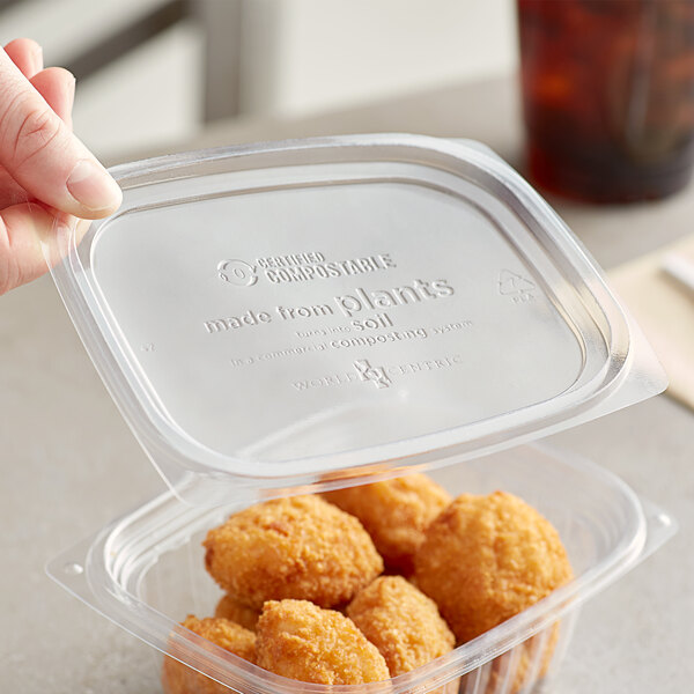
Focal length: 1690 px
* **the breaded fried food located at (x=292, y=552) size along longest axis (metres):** 0.042
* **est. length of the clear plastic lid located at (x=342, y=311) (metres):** 0.128
